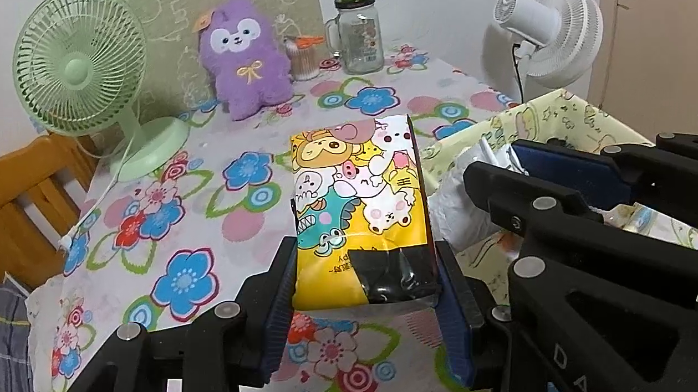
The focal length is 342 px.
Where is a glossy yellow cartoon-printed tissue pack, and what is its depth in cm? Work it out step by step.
Location: (362, 215)
Edge pixels: (296, 220), (426, 204)
Size in the image = sqrt((426 - 296)^2 + (220 - 204)^2) = 131 px
Actual size ≈ 4.4 cm
Distance = focal length * actual size / size in the image = 342 * 4.4 / 131 = 11.5 cm
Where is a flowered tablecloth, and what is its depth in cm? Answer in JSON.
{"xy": [180, 215], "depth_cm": 39.3}
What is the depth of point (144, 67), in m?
0.408
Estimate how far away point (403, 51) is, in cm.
68.5
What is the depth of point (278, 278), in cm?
9.0
